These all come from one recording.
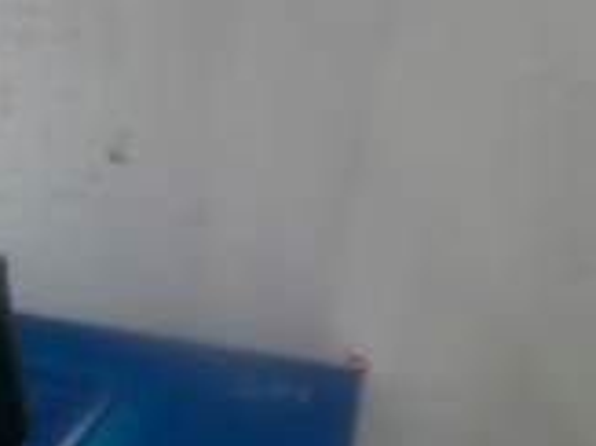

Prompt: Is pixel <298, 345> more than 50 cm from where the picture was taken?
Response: No

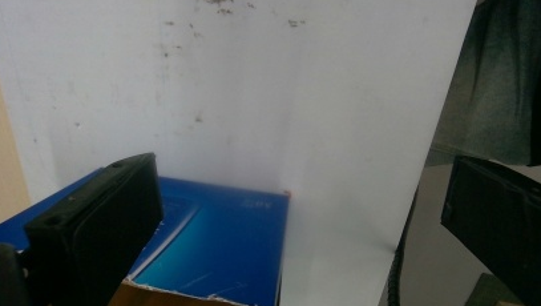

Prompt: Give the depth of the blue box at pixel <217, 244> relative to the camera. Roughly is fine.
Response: Close to 27 cm.

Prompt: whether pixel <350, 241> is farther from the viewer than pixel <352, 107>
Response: Yes

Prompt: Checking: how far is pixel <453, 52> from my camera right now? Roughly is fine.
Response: It's roughly 28 cm from the lens.

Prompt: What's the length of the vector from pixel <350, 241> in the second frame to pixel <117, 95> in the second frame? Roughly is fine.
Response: Looks like 33 cm.

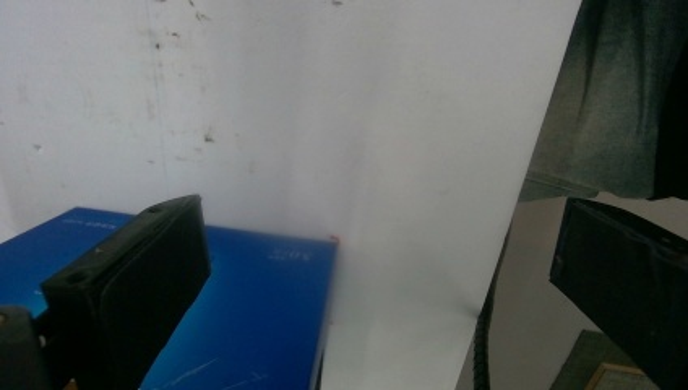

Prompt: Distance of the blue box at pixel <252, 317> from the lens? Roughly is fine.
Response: The blue box at pixel <252, 317> sits about 23 cm away.

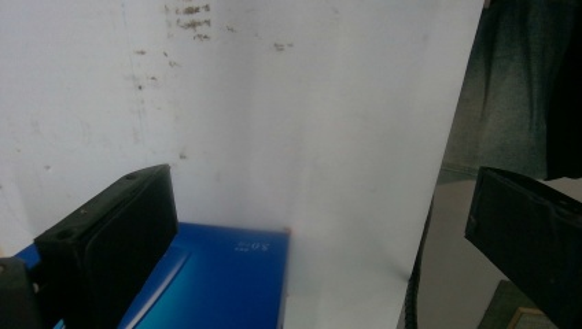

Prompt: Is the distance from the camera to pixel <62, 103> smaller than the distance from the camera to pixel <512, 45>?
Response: Yes

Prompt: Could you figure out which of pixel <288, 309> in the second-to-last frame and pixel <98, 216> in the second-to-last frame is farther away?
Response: Pixel <98, 216> in the second-to-last frame.

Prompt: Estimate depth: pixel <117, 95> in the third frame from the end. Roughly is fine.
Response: About 33 cm.

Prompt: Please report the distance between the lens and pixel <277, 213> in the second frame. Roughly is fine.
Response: Its depth is about 32 cm.

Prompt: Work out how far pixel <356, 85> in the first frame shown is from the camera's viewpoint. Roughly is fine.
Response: Looks like 31 cm.

